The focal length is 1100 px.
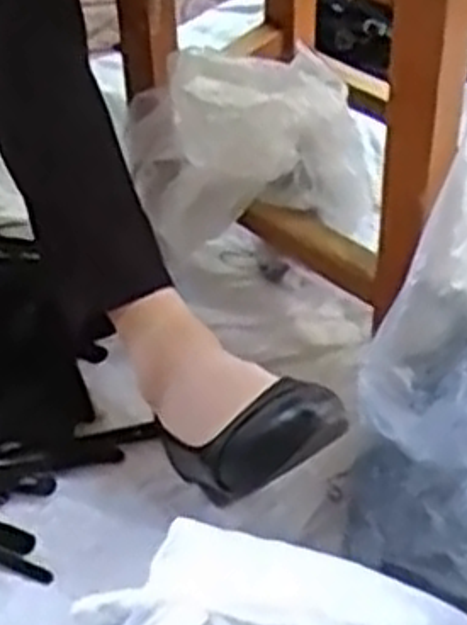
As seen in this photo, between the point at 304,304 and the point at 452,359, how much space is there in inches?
8.96

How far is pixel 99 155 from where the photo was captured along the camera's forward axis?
86.5 centimetres

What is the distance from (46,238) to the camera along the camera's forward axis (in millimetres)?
904

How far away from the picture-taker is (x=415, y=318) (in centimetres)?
74.2

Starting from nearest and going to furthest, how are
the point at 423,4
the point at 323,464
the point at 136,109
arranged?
the point at 423,4 < the point at 323,464 < the point at 136,109

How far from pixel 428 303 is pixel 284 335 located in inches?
7.81

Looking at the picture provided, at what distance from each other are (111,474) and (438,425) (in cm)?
26.9

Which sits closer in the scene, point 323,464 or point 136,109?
point 323,464

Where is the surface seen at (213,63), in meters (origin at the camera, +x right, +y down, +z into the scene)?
(-0.016, -0.192, 0.839)

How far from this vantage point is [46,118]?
2.803 feet

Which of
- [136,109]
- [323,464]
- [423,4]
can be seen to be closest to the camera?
[423,4]

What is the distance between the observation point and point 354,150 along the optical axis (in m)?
0.855

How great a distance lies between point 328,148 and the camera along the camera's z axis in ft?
2.783

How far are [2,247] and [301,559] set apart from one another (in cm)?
47.2

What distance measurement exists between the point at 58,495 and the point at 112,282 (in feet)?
0.559

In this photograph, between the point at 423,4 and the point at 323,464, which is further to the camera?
the point at 323,464

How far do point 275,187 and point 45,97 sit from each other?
193mm

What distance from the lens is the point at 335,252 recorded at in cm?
87.7

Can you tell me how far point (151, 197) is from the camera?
85.7cm

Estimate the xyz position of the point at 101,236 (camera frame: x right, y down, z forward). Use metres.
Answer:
(-0.107, -0.061, 0.886)

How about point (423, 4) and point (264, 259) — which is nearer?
point (423, 4)

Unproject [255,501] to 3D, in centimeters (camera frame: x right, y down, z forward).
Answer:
(1.6, 13.8, 82.4)

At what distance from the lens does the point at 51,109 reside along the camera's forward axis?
0.848 metres
